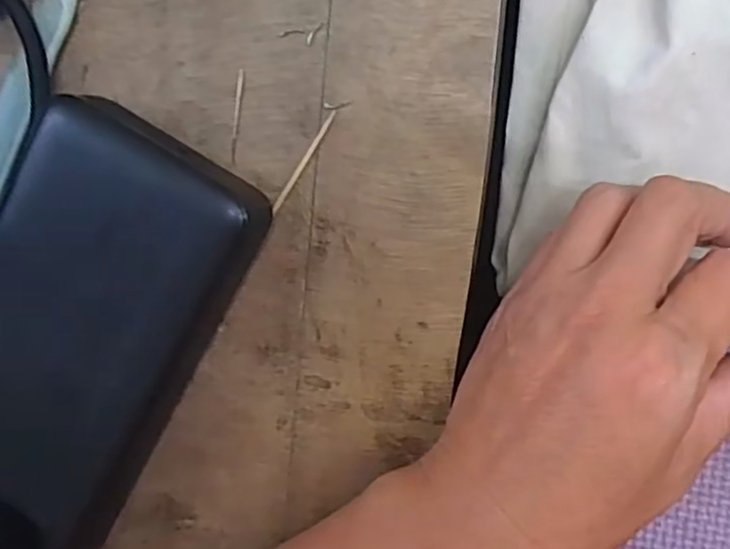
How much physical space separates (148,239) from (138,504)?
0.363ft

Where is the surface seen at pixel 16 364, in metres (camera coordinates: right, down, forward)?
(-0.110, 0.028, 0.232)

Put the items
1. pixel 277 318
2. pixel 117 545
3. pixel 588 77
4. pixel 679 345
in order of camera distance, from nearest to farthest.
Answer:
1. pixel 679 345
2. pixel 588 77
3. pixel 277 318
4. pixel 117 545

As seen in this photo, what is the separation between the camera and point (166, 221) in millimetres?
203

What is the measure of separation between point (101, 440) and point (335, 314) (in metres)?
0.084

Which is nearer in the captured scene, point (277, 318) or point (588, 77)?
point (588, 77)

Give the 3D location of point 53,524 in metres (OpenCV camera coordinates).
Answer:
(-0.100, 0.081, 0.239)

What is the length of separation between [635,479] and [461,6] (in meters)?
0.143

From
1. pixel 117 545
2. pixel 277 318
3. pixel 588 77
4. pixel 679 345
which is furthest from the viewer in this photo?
pixel 117 545

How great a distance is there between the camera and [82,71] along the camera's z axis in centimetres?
23.0

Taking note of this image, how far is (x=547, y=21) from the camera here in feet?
0.731

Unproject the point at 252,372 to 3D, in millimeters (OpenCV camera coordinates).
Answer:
(-37, 33, 238)

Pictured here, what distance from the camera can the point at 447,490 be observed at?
7.55 inches

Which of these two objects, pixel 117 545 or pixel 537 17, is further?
pixel 117 545

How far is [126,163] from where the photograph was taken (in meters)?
0.202

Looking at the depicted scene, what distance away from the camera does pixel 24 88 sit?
0.225 m

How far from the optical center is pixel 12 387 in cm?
23.5

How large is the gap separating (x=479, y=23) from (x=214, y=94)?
88 millimetres

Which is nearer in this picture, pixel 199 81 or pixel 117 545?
pixel 199 81

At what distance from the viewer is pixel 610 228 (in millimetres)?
186

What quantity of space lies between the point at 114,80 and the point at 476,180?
0.125 m

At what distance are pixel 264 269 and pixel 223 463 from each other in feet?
0.241

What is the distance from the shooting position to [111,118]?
0.212m
